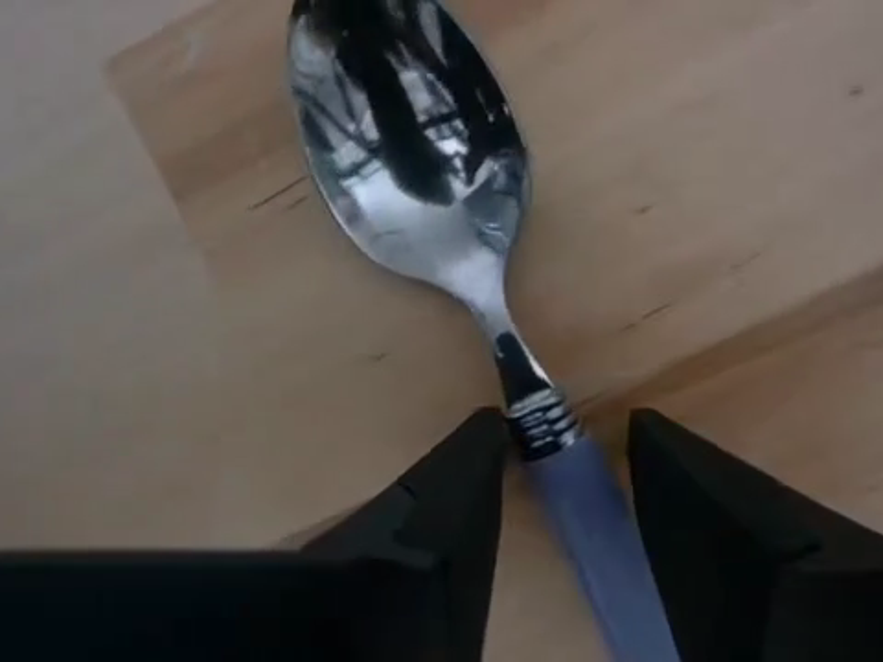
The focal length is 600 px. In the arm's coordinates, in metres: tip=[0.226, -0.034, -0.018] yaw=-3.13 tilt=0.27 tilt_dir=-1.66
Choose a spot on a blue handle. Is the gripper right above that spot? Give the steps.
Blue handle: at (574, 480)
Spot straight below the gripper: (574, 440)
Offset right in the image ≈ -0.001 m
Offset up in the image ≈ -0.003 m
Image right, in the arm's axes = (cos(yaw), sin(yaw)) = (cos(-3.13), sin(-3.13)) = (-1.000, -0.012)
Image up, in the arm's axes = (-sin(yaw), cos(yaw)) = (0.012, -1.000)
Move = offset right × image right + offset up × image up = -0.001 × (-1.000, -0.012) + (-0.003) × (0.012, -1.000) = (0.001, 0.003) m
New position = tip + move = (0.226, -0.034) + (0.001, 0.003) = (0.227, -0.031) m
Distance to move = √(0.001² + 0.003²) = 0.003 m
Lined up (within 0.02 m)? 0.003 < 0.02, so yes
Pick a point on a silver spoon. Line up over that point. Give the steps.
Silver spoon: at (414, 149)
Spot straight below the gripper: (574, 440)
Offset right in the image ≈ -0.025 m
Offset up in the image ≈ 0.049 m
Image right, in the arm's axes = (cos(yaw), sin(yaw)) = (cos(-3.13), sin(-3.13)) = (-1.000, -0.012)
Image up, in the arm's axes = (-sin(yaw), cos(yaw)) = (0.012, -1.000)
Move = offset right × image right + offset up × image up = -0.025 × (-1.000, -0.012) + 0.049 × (0.012, -1.000) = (0.026, -0.049) m
New position = tip + move = (0.226, -0.034) + (0.026, -0.049) = (0.252, -0.083) m
Distance to move = √(0.026² + (-0.049)²) = 0.055 m
Lined up already (within 0.02 m)? 0.055 ≥ 0.02, so no
